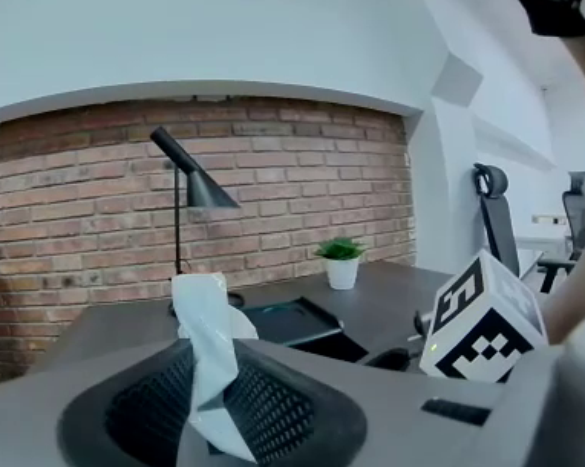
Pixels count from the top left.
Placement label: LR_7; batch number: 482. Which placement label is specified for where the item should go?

The specified placement label is LR_7.

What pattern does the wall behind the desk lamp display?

The wall displays a pattern of rectangular bricks laid in horizontal rows.

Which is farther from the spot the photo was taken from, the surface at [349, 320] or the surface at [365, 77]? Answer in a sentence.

The surface at [365, 77] is more distant.

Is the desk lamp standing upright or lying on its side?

The desk lamp is standing upright.

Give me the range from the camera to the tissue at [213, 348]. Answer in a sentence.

The camera is 9.7cm from the tissue at [213, 348].

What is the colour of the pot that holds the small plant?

The pot is white.

